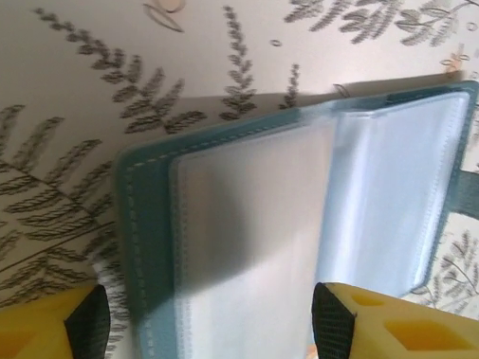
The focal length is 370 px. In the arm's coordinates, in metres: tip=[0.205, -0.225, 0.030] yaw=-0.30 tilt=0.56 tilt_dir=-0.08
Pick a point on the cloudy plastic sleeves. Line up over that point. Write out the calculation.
Cloudy plastic sleeves: at (257, 250)
Spot straight below the gripper: (200, 289)
Gap right in the image ≈ 0.020 m
Gap up in the image ≈ 0.005 m
Image right, in the arm's axes = (cos(yaw), sin(yaw)) = (cos(-0.30), sin(-0.30)) = (0.955, -0.296)
Image up, in the arm's axes = (-sin(yaw), cos(yaw)) = (0.296, 0.955)
Move = gap right × image right + gap up × image up = 0.020 × (0.955, -0.296) + 0.005 × (0.296, 0.955) = (0.021, -0.001) m
New position = tip + move = (0.205, -0.225) + (0.021, -0.001) = (0.226, -0.226) m
Length of the move = √(0.021² + (-0.001)²) = 0.021 m
Lined up before the move (within 0.02 m)? 0.021 ≥ 0.02, so no
